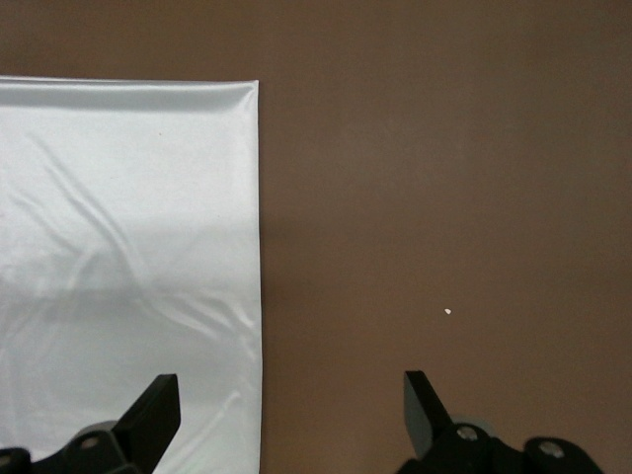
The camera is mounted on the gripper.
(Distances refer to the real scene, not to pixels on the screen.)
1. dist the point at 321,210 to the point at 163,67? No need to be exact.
About 32cm.
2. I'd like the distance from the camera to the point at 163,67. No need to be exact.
About 56cm.
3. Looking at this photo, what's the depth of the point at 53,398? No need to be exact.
About 62cm.
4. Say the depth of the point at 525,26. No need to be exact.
About 56cm.
